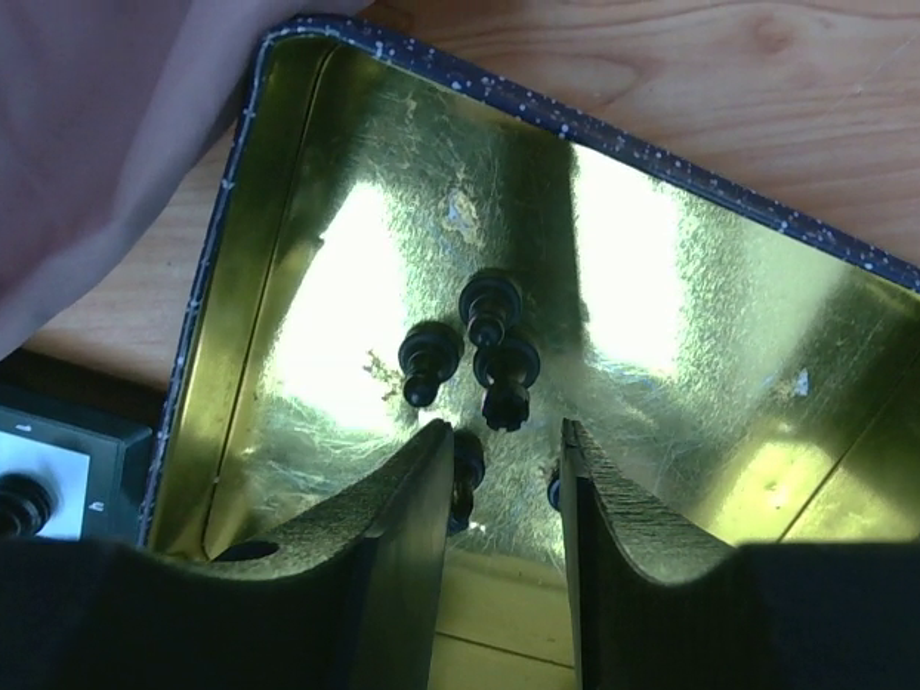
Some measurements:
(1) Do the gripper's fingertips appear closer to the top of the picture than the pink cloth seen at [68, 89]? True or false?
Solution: False.
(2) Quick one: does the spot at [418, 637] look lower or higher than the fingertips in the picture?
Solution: The spot at [418, 637] is lower in the picture.
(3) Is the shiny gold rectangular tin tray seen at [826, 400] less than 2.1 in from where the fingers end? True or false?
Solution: False.
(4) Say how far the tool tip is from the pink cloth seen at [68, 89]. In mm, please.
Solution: The pink cloth seen at [68, 89] is 103 mm away.
